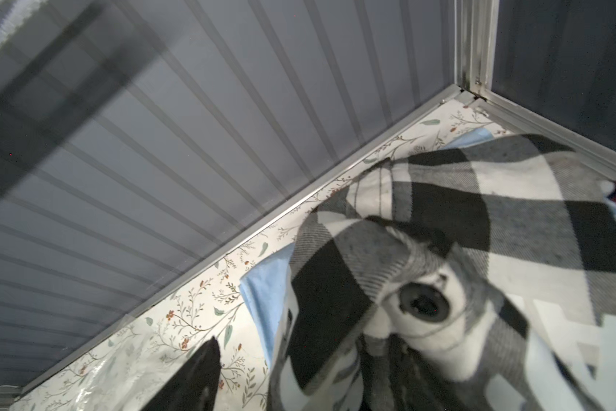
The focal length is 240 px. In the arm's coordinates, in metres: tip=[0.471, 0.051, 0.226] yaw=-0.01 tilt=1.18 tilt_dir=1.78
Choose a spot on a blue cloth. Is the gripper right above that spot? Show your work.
Blue cloth: at (262, 283)
Where the gripper would land: (405, 393)
Gap right in the image: about -0.083 m
Gap up in the image: about 0.069 m
Image right, in the arm's axes = (cos(yaw), sin(yaw)) = (cos(-0.01), sin(-0.01)) = (1.000, -0.010)
Image up, in the arm's axes = (-sin(yaw), cos(yaw)) = (0.010, 1.000)
Move = gap right * image right + gap up * image up = -0.083 * (1.000, -0.010) + 0.069 * (0.010, 1.000) = (-0.082, 0.070) m
New position = tip + move = (0.471, 0.051) + (-0.082, 0.070) = (0.389, 0.121) m
Length of the move = sqrt((-0.082)^2 + 0.070^2) = 0.108 m
Lined up (within 0.02 m)? 0.108 >= 0.02, so no
